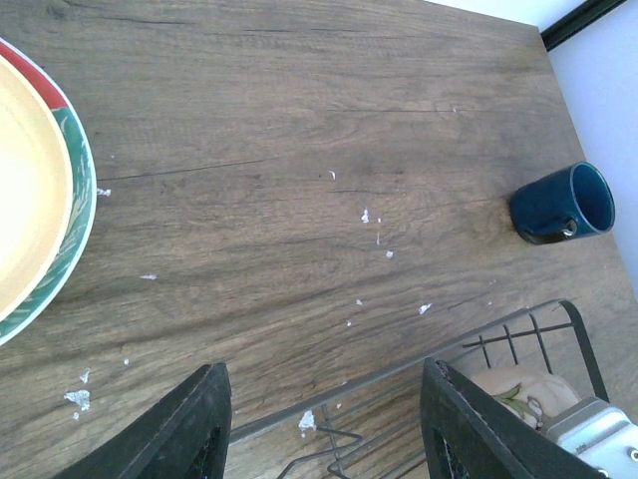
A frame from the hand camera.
(1) Compute the lateral displacement of the orange-yellow plate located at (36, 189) from the center of the fingertips. Roughly is fine.
Solution: left: 17 centimetres
(2) How far forward, along the gripper's axis, is the orange-yellow plate from the tips of the jaws? Roughly is fine.
Solution: roughly 15 centimetres
